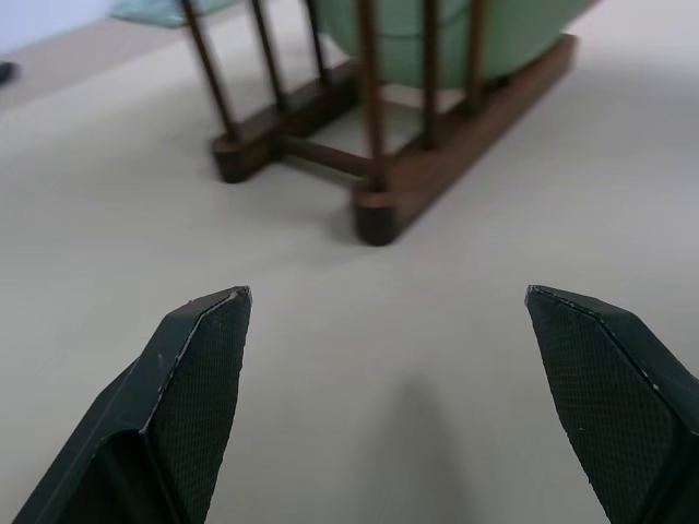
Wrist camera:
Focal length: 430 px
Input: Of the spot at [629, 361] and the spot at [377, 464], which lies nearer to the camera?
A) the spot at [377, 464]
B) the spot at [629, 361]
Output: B)
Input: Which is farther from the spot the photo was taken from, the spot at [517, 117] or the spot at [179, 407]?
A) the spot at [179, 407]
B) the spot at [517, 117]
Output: B)
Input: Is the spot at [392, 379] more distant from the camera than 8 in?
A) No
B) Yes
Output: A)
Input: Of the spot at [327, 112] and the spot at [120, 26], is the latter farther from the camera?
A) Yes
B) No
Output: A)
